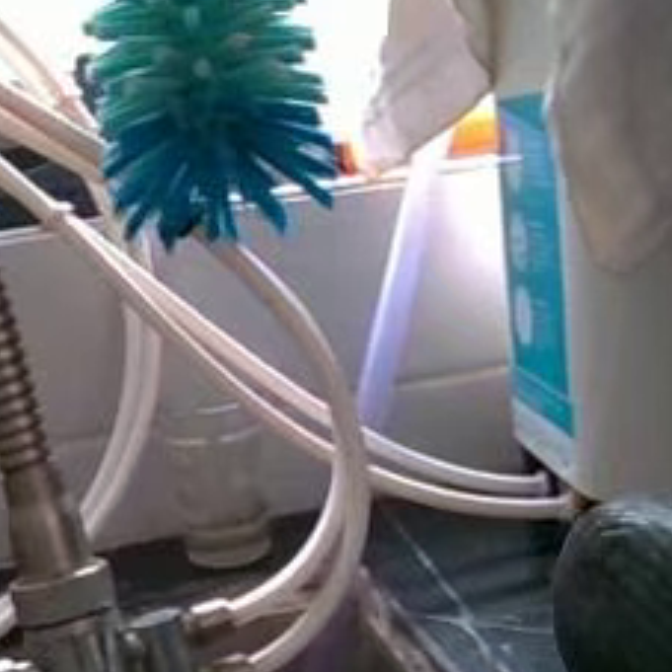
Prompt: To grasp the small bottle located at <214, 445>, what opening width is needed?
Response: Approximately 1.2 in

Prompt: closer to camera: the small bottle located at <214, 445> or the bristly teal bottle brush located at <208, 99>?
Response: The bristly teal bottle brush

Prompt: Length of the small bottle located at <214, 445>?
Response: Approximately 2.4 in

